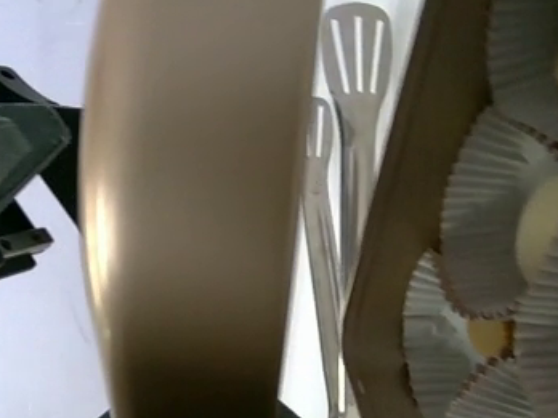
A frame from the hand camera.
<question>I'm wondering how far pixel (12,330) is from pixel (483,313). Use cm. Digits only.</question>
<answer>59.3</answer>
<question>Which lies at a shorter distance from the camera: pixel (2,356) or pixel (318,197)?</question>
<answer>pixel (318,197)</answer>
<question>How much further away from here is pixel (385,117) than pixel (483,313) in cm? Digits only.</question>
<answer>17.9</answer>
